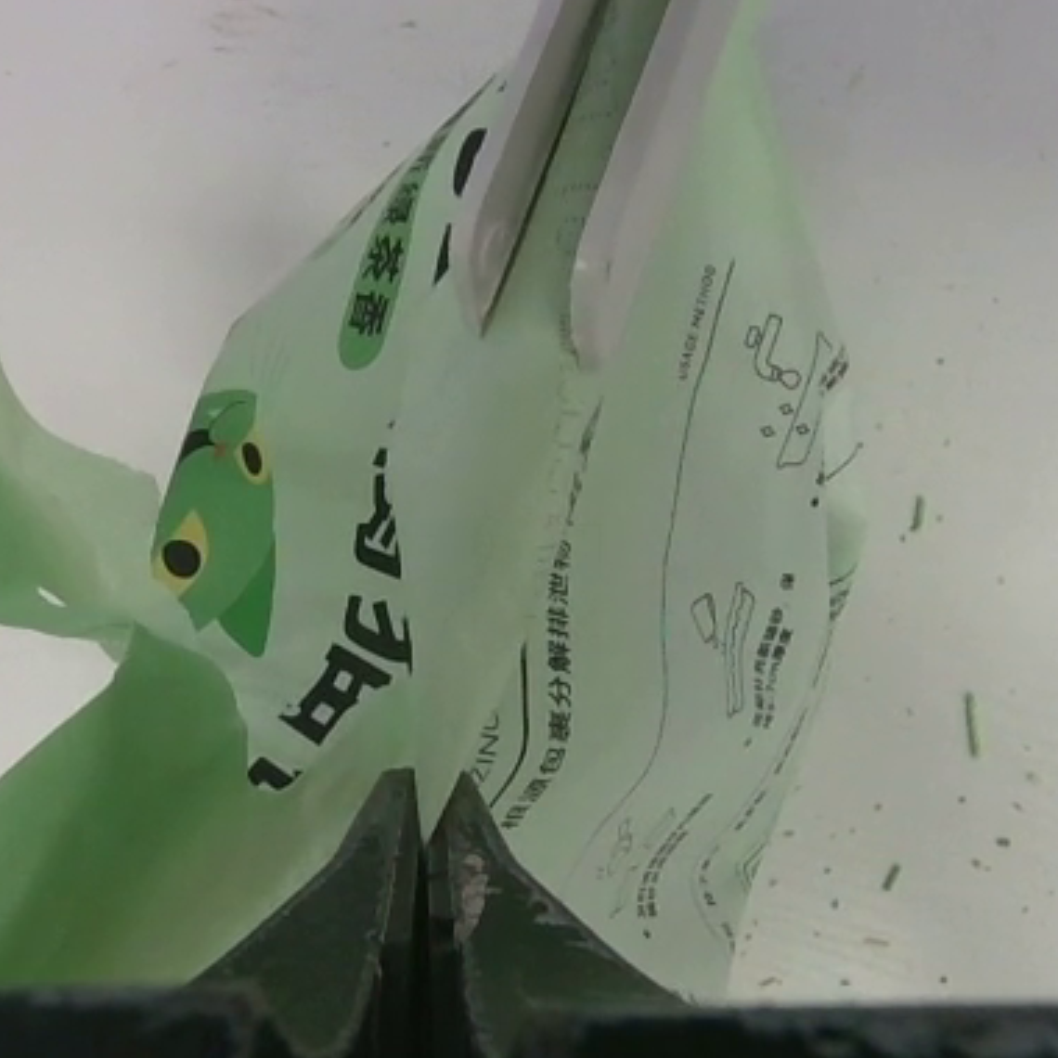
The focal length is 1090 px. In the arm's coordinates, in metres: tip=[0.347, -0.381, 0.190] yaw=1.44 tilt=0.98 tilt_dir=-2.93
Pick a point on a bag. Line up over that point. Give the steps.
Bag: pixel (441, 552)
Spot straight below the gripper: (704, 725)
Gap right in the picture ≈ 0.009 m (measured parallel to the ground, though from here the point appears left of the landing spot)
Gap up in the picture ≈ 0.030 m
Picture right, in the arm's axes = (cos(yaw), sin(yaw)) = (cos(1.44), sin(1.44)) = (0.130, 0.991)
Picture up, in the arm's axes = (-sin(yaw), cos(yaw)) = (-0.991, 0.130)
Move = gap right · picture right + gap up · picture up = 0.009 · (0.130, 0.991) + 0.030 · (-0.991, 0.130) = (-0.029, 0.013) m
Goal = tip + move = (0.347, -0.381) + (-0.029, 0.013) = (0.318, -0.368) m
Length of the move = √((-0.029)² + 0.013²) = 0.032 m
Lined up before the move (within 0.02 m)? 0.032 ≥ 0.02, so no
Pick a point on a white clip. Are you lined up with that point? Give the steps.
White clip: pixel (669, 93)
Spot straight below the gripper: (704, 725)
Gap right in the picture ≈ 0.040 m (measured parallel to the ground, though from here the point appears left of the landing spot)
Gap up in the picture ≈ 0.080 m
Picture right, in the arm's axes = (cos(yaw), sin(yaw)) = (cos(1.44), sin(1.44)) = (0.130, 0.991)
Picture up, in the arm's axes = (-sin(yaw), cos(yaw)) = (-0.991, 0.130)
Move = gap right · picture right + gap up · picture up = 0.040 · (0.130, 0.991) + 0.080 · (-0.991, 0.130) = (-0.074, 0.050) m
Goal = tip + move = (0.347, -0.381) + (-0.074, 0.050) = (0.273, -0.331) m
Length of the move = √((-0.074)² + 0.050²) = 0.089 m
Lined up (within 0.02 m)? 0.089 ≥ 0.02, so no
